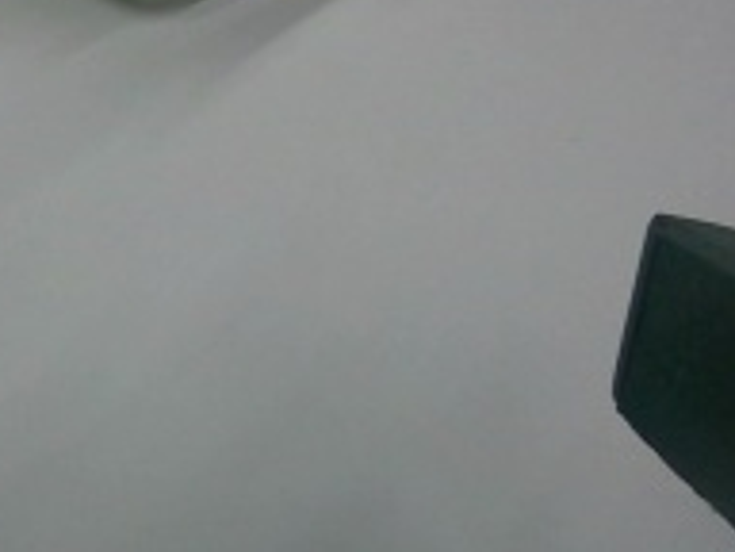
Nearer to camera: the spot at pixel (158, 136), or the spot at pixel (323, 28)? Answer in a sentence.
Answer:
The nearer one is the spot at pixel (158, 136).
Guess how far the spot at pixel (373, 458) is from the lens. Measure in meters. Tell me briefly.
Answer:
0.155 metres, roughly.
Which of the two, the spot at pixel (155, 507) or the spot at pixel (346, 86), is further from the camera? Answer in a sentence.
Answer:
I think the spot at pixel (346, 86).
So how far is the spot at pixel (346, 86) from the spot at pixel (373, 458)? Measure in meters. Tell me briefly.
Answer:
About 0.115 metres.
Say how far the spot at pixel (323, 28) is from the spot at pixel (155, 507). Measure in meters. Answer in a sentence.
Answer:
The distance is about 0.158 metres.
Give the depth of the spot at pixel (564, 128) relative to the camera. Measure in meters. Answer in a sentence.
Answer:
The camera is 0.221 metres from the spot at pixel (564, 128).
